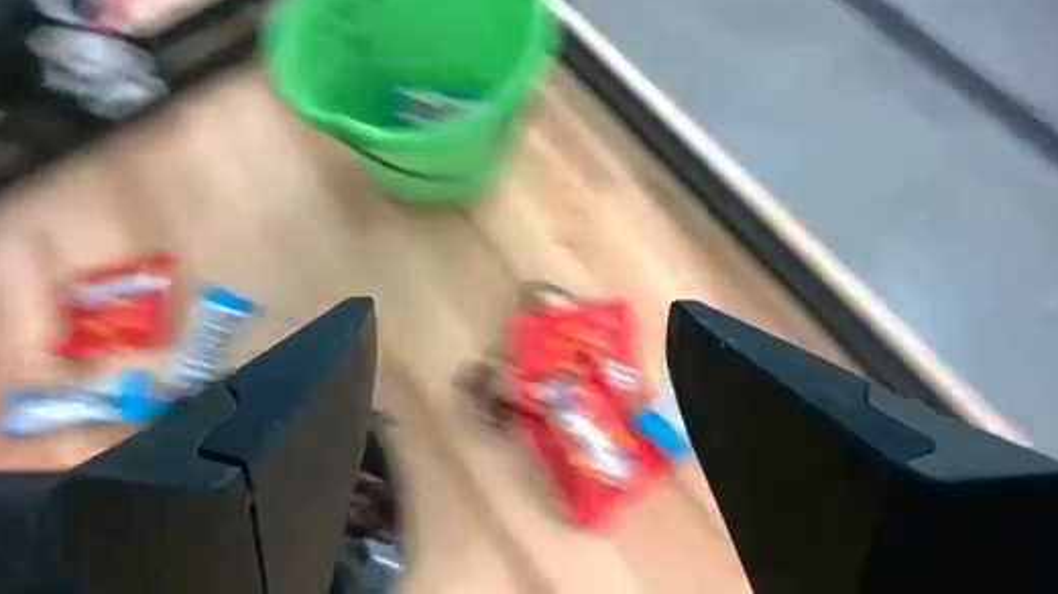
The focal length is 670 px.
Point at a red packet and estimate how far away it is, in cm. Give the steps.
Location: (121, 295)
Endpoints: (68, 315), (170, 298)
Size in the image = √((170 - 68)² + (315 - 298)²) = 103 px
True size ≈ 7.4 cm
Distance from the camera = focal length × true size / size in the image = 670 × 7.4 / 103 = 48.1 cm
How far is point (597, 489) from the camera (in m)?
0.376
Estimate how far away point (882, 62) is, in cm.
153.5
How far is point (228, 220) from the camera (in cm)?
49.6
